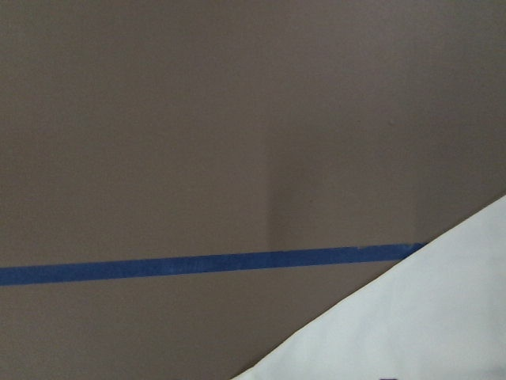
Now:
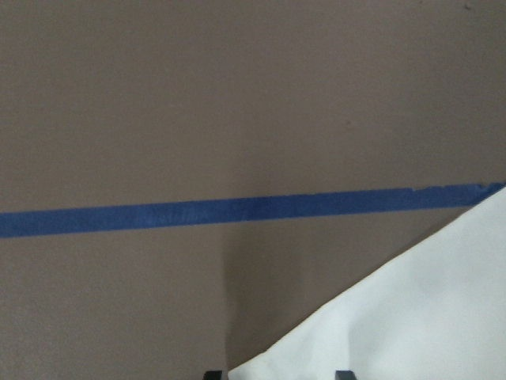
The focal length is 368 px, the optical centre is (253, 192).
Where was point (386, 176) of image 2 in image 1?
[338, 238]
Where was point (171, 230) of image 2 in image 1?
[187, 277]
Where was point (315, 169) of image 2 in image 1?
[288, 233]
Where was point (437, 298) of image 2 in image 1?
[377, 327]
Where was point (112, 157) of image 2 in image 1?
[147, 225]
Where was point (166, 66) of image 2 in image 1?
[187, 163]
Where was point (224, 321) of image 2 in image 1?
[223, 343]
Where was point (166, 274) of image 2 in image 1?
[182, 308]
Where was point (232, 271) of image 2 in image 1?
[229, 307]
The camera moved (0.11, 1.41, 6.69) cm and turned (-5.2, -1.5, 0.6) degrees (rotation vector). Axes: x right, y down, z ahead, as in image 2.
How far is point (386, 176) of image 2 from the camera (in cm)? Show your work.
Same point in image 1: (338, 238)
Lens distortion: small
Without the rotation = (338, 238) rotated by (5.2, 1.5, -0.6) degrees = (348, 204)
Parallax in x = 348 − 386 = -38 px
Pixels from centre = 348 − 253 = 95 px
Depth = (focal length × move right − pixels from centre × move ahead) ÷ parallax = (368 × 0.11 − 95 × 6.69) ÷ (-38) = (40.48 − 635.55) ÷ (-38) = -595.07 ÷ (-38) = 15.7 cm
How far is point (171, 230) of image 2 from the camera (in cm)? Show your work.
Same point in image 1: (187, 277)
Lens distortion: small
Without the rotation = (187, 277) rotated by (5.2, 1.5, -0.6) degrees = (199, 243)
Parallax in x = 199 − 171 = 28 px
Pixels from centre = 199 − 253 = -54 px
Depth = (focal length × move right − pixels from centre × move ahead) ÷ parallax = (368 × 0.11 − (-54) × 6.69) ÷ 28 = (40.48 − (-361.26)) ÷ 28 = 401.74 ÷ 28 = 14.3 cm
